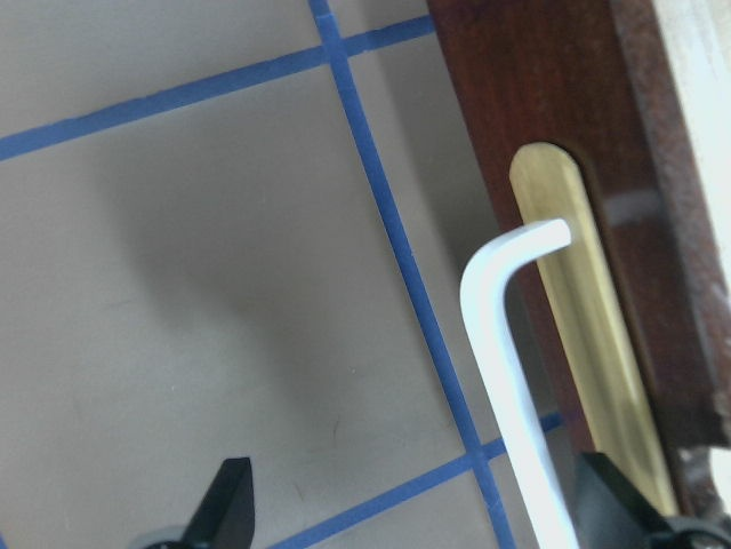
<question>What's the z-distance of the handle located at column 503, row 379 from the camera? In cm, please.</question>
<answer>About 13.7 centimeters</answer>
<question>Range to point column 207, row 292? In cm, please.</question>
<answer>About 27.0 centimeters</answer>
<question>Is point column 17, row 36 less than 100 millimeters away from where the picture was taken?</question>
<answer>No</answer>
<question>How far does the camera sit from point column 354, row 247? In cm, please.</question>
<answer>About 28.7 centimeters</answer>
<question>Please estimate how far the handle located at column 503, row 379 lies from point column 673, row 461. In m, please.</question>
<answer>About 0.050 meters</answer>
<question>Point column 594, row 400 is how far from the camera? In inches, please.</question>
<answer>About 6.2 inches</answer>
